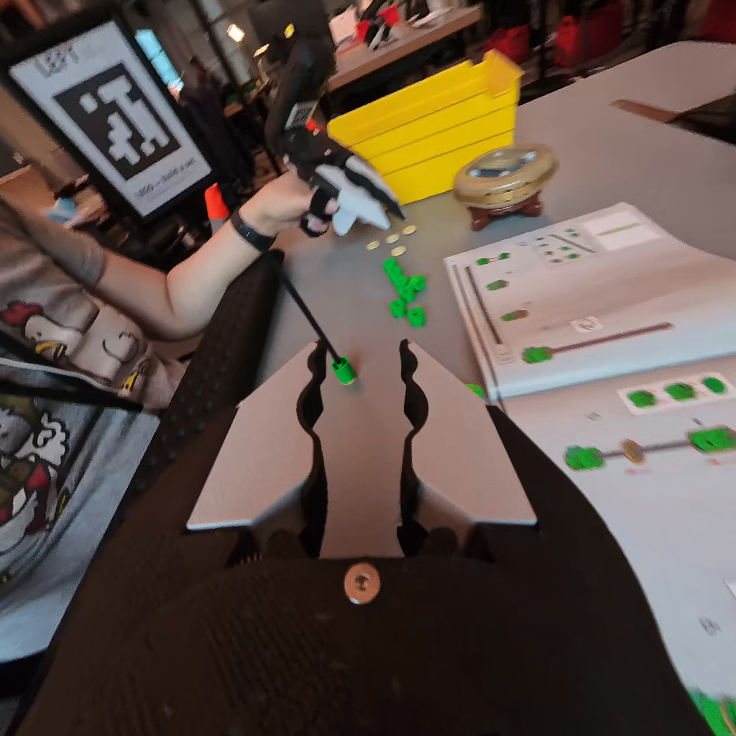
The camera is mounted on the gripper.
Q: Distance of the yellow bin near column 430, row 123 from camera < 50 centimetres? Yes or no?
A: yes
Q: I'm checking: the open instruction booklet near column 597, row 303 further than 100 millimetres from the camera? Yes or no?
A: yes
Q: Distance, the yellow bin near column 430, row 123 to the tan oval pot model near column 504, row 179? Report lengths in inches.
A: ~6 inches
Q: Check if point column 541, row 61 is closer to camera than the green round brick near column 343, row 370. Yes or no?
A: no
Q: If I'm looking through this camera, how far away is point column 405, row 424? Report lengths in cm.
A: ~23 centimetres
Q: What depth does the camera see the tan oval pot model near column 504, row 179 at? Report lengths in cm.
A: ~30 centimetres
